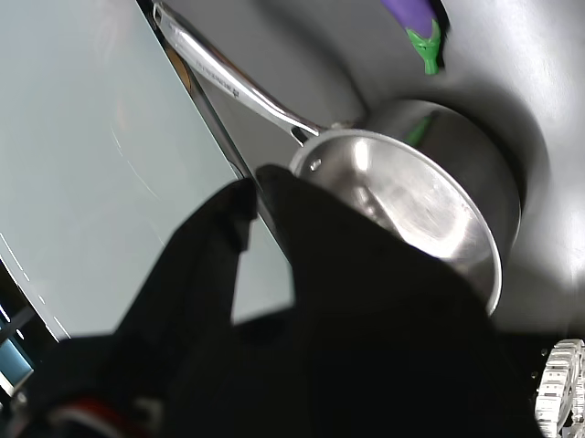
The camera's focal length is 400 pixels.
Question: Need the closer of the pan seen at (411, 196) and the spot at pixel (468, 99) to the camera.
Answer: In the comparison between the pan seen at (411, 196) and the spot at pixel (468, 99), the closer to the camera is the spot at pixel (468, 99).

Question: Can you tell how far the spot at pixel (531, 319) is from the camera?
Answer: The spot at pixel (531, 319) sits 35.5 centimeters from the camera.

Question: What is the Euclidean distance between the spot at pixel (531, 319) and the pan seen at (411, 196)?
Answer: The estimated distance from the pan seen at (411, 196) to the spot at pixel (531, 319) is 20.3 centimeters.

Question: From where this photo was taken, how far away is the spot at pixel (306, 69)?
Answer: The spot at pixel (306, 69) lies at roughly 38.5 centimeters from the camera.

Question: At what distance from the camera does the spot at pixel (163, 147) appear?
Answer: The spot at pixel (163, 147) lies at roughly 52.8 centimeters from the camera.

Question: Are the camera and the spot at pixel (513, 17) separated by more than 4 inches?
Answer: yes

